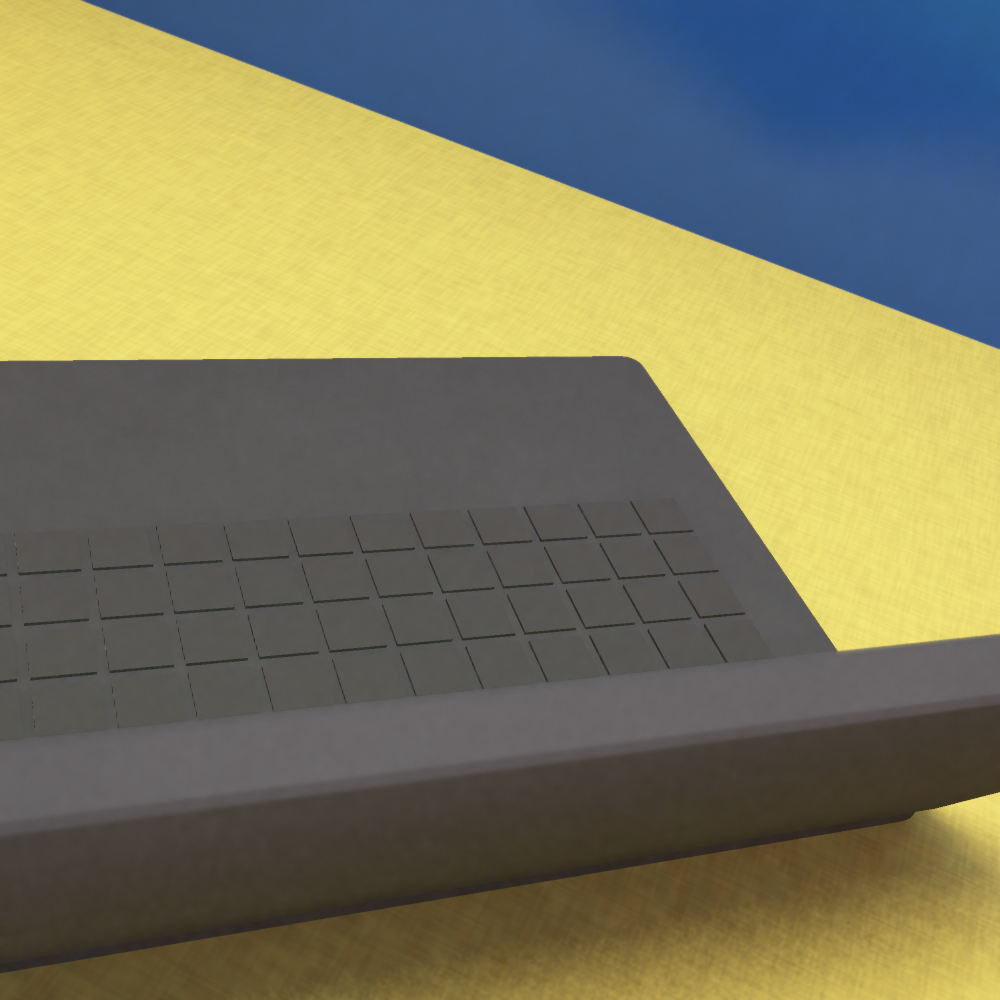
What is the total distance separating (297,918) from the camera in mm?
308

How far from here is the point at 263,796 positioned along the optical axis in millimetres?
121

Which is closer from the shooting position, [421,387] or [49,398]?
[49,398]

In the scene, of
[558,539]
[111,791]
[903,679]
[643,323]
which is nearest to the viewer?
[111,791]

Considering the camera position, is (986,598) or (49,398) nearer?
(49,398)

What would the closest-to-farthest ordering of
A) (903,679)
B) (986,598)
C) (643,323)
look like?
1. (903,679)
2. (986,598)
3. (643,323)

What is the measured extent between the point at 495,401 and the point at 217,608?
14.5 centimetres

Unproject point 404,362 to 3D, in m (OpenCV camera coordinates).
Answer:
(-0.034, -0.049, 0.480)

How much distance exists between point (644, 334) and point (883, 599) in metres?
0.160

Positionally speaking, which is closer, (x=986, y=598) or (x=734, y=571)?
(x=734, y=571)

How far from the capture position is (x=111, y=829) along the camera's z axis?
12.1 cm

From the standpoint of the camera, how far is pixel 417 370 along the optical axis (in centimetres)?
47.7

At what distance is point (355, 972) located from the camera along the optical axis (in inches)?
12.02

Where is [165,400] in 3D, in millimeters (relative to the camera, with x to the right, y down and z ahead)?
(-107, -32, 433)

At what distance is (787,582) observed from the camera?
1.408 feet

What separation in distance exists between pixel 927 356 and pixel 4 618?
16.13 inches

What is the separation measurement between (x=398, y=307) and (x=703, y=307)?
13.8 cm

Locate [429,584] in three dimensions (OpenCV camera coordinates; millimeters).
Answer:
(-20, 24, 391)

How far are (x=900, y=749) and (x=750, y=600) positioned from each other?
0.768 feet

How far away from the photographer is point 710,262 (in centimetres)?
61.9

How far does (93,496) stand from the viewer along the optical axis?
1.283 ft

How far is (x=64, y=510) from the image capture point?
0.384 meters

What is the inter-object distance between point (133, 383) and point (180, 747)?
0.334m
